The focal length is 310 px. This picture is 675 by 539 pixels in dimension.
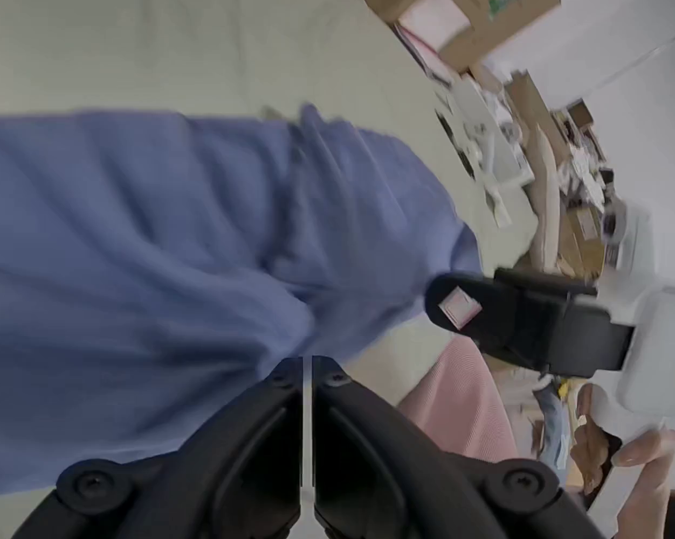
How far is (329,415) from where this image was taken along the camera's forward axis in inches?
3.18

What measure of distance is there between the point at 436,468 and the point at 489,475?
0.56 inches

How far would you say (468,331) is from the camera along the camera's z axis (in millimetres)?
163

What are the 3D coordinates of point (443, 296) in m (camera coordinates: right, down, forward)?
(0.060, 0.016, 0.166)

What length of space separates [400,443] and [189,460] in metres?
0.047

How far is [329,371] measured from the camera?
95 millimetres

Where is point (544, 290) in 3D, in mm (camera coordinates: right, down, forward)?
(117, 15, 149)

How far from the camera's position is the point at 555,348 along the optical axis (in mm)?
145

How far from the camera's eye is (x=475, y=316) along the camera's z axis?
16.1 cm

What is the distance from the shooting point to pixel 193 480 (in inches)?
1.90

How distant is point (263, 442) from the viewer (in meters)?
0.070

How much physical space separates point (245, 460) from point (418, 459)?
1.51 inches

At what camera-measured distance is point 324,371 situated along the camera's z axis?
9.6 cm

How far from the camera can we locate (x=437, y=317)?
0.553 feet

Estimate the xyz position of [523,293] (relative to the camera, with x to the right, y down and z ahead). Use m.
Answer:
(0.104, 0.016, 0.154)
